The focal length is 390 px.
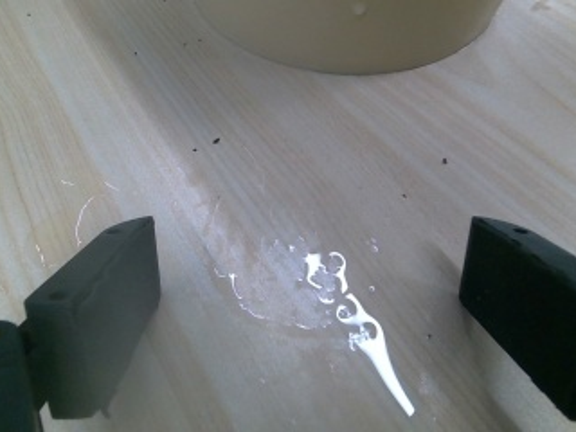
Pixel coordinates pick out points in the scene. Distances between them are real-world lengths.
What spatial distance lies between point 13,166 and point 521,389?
156 millimetres

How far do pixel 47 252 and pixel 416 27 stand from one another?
0.133 m

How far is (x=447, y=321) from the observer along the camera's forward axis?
100 mm

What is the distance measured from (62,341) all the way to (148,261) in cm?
2.9

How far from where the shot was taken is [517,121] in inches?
5.24

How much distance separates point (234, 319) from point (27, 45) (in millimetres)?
138

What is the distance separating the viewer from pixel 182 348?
9.6 cm

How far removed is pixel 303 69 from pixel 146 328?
0.103 meters

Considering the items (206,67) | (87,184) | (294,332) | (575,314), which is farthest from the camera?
(206,67)

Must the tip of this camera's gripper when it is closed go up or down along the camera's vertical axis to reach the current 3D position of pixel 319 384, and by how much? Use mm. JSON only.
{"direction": "down", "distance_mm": 33}

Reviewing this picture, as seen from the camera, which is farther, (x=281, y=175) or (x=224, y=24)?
(x=224, y=24)

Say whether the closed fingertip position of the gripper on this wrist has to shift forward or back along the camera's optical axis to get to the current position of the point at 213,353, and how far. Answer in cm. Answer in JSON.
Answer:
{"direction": "back", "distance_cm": 1.7}

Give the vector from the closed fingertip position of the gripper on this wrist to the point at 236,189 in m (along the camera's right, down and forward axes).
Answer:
(-0.021, -0.014, 0.006)

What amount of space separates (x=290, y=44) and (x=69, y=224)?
0.093 meters

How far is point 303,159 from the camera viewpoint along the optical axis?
12.4 centimetres

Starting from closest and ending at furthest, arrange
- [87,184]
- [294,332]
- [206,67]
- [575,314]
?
[575,314] → [294,332] → [87,184] → [206,67]

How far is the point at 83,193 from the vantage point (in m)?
0.117

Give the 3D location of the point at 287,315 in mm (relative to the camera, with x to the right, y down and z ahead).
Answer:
(0, 26, 100)

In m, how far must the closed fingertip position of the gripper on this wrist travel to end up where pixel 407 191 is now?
0.034

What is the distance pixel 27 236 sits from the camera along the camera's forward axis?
0.110 meters

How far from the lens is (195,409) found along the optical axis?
0.089m

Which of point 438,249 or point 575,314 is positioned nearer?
point 575,314

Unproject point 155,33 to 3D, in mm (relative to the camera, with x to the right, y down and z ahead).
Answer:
(-53, -73, 153)

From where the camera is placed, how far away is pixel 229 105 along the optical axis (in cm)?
13.5

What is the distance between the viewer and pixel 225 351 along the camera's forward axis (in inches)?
3.77

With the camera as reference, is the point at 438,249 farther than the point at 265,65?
No

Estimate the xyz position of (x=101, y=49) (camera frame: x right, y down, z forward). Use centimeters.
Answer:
(-7.2, -6.5, 14.8)
